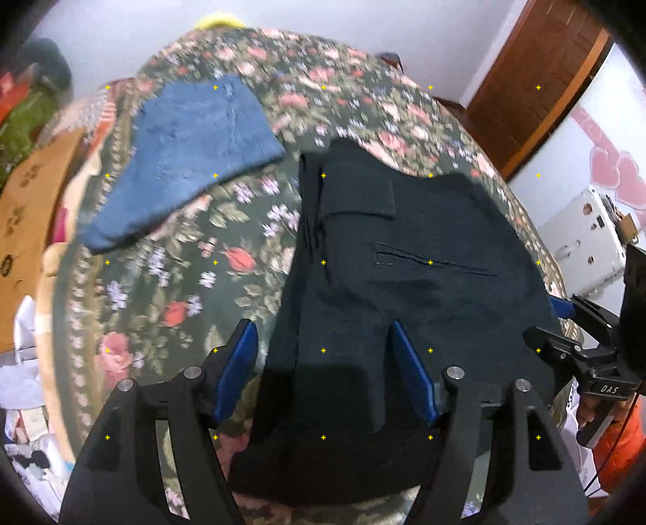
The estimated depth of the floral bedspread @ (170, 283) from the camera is 159 mm.
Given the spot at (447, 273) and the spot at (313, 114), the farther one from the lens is the spot at (313, 114).
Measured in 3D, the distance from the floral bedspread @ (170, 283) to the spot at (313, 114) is 260 mm.
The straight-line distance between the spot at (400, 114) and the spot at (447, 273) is 374 mm.
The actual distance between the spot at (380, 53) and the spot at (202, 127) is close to 1562 mm.
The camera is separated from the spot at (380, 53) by 1170 mm.
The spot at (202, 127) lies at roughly 283 mm from the camera.
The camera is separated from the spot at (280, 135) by 254 mm.
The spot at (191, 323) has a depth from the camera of 138 mm.
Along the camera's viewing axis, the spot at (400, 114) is 388 mm out.
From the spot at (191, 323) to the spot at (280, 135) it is 218 mm.
